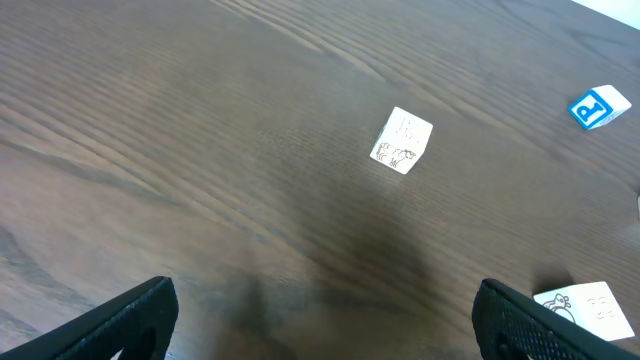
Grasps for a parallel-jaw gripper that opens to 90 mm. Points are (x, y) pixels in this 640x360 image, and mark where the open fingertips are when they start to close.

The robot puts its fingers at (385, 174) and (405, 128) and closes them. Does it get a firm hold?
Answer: Yes

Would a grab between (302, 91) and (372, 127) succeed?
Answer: No

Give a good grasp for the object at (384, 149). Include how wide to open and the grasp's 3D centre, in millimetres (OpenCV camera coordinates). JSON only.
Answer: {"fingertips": [[362, 132], [426, 165]], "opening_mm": 53, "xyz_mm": [53, -23, 240]}

